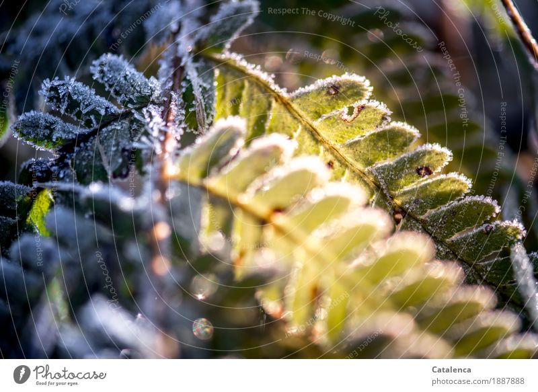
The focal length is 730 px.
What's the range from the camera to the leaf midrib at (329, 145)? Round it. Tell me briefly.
Approximately 13 centimetres.

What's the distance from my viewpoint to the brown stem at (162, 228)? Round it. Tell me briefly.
The depth is 14 centimetres.

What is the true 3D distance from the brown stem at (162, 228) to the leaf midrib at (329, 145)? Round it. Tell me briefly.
The distance is about 4 centimetres.

